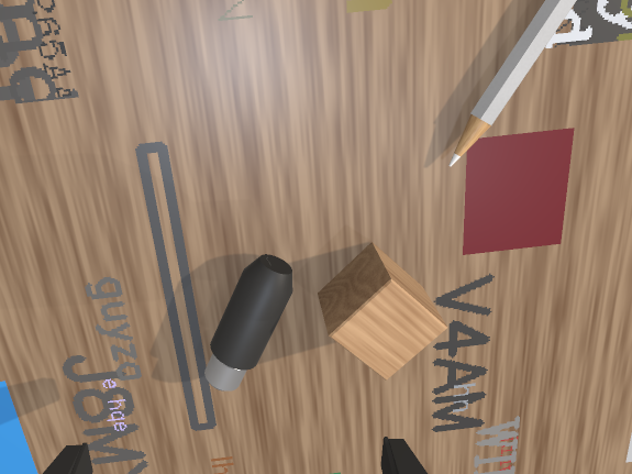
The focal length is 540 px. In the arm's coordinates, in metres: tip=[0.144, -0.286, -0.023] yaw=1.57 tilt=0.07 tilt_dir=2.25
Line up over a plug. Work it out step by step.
Plug: pixel (248, 321)
Spot straight below the gripper: (237, 342)
Offset right in the image ≈ 0.004 m
Offset up in the image ≈ 0.008 m
Image right, in the arm's axes = (cos(yaw), sin(yaw)) = (cos(1.57), sin(1.57)) = (0.001, 1.000)
Image up, in the arm's axes = (-sin(yaw), cos(yaw)) = (-1.000, 0.001)
Move = offset right × image right + offset up × image up = 0.004 × (0.001, 1.000) + 0.008 × (-1.000, 0.001) = (-0.008, 0.004) m
New position = tip + move = (0.144, -0.286) + (-0.008, 0.004) = (0.136, -0.282) m
Length of the move = √((-0.008)² + 0.004²) = 0.009 m
Lined up already (within 0.02 m)? 0.009 < 0.02, so yes
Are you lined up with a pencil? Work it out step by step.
Pencil: pixel (531, 44)
Spot straight below the gripper: (237, 342)
Offset right in the image ≈ 0.092 m
Offset up in the image ≈ 0.095 m
Image right, in the arm's axes = (cos(yaw), sin(yaw)) = (cos(1.57), sin(1.57)) = (0.001, 1.000)
Image up, in the arm's axes = (-sin(yaw), cos(yaw)) = (-1.000, 0.001)
Move = offset right × image right + offset up × image up = 0.092 × (0.001, 1.000) + 0.095 × (-1.000, 0.001) = (-0.095, 0.092) m
New position = tip + move = (0.144, -0.286) + (-0.095, 0.092) = (0.049, -0.194) m
Length of the move = √((-0.095)² + 0.092²) = 0.132 m
Lined up (within 0.02 m)? 0.132 ≥ 0.02, so no
